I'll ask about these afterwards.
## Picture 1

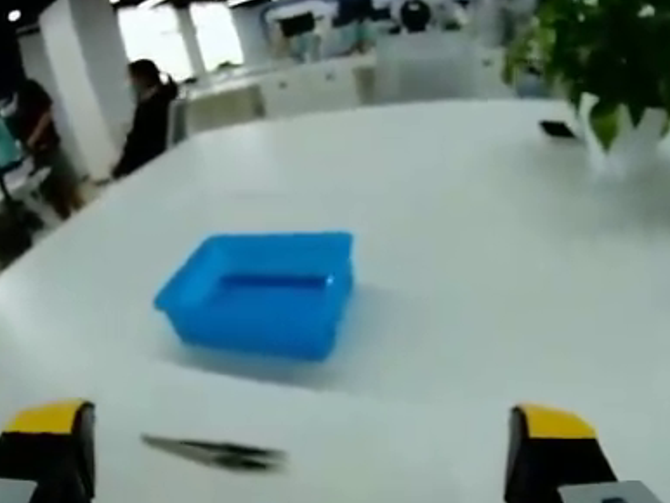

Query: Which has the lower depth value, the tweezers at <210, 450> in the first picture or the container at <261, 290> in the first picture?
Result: The tweezers is closer to the camera.
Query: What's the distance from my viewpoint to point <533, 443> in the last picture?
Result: 77 mm from the camera.
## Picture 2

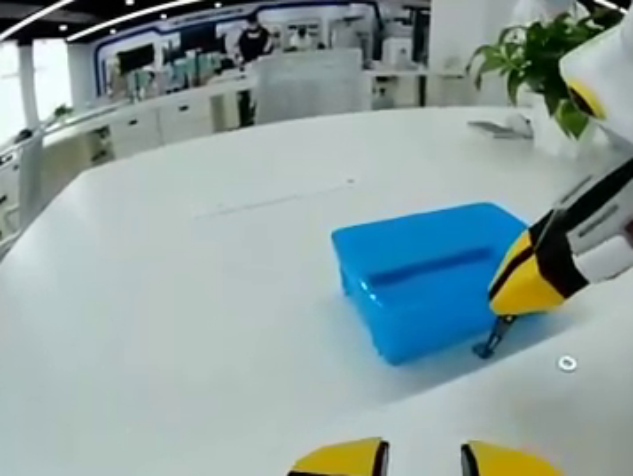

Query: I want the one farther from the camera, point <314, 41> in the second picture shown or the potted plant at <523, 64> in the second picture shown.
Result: Point <314, 41> in the second picture shown is the farther one.
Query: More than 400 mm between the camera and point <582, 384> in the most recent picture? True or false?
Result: False.
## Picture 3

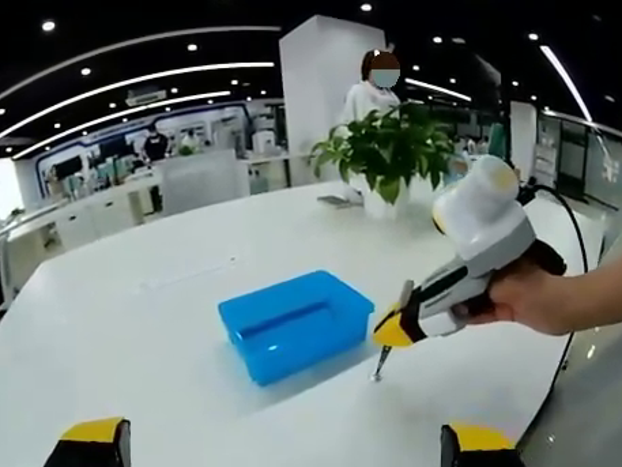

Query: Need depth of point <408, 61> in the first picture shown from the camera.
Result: Point <408, 61> in the first picture shown sits about 1467 mm away.
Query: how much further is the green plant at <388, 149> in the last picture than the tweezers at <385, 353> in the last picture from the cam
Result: Just about 367 mm.
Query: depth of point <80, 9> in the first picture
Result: About 2421 mm from the camera.
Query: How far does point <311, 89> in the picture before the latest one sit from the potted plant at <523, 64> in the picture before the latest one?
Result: Around 1139 mm, point to point.
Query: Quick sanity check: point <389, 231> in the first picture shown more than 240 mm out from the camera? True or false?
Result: True.
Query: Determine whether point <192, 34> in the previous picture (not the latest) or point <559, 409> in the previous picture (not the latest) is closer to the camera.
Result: The nearer one is point <559, 409> in the previous picture (not the latest).
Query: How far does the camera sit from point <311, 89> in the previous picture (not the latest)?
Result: The camera is 1597 mm from point <311, 89> in the previous picture (not the latest).
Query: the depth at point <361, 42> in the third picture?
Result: 2670 mm or so.
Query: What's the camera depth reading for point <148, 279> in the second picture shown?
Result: That's 400 mm.
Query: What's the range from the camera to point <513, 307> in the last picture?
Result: About 195 mm.
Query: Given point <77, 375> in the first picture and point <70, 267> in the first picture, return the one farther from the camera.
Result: Point <70, 267> in the first picture is more distant.
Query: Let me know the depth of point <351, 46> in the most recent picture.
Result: 2647 mm, roughly.
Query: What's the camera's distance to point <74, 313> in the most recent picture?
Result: 432 mm, roughly.
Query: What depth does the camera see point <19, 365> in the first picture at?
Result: It's roughly 321 mm from the lens.
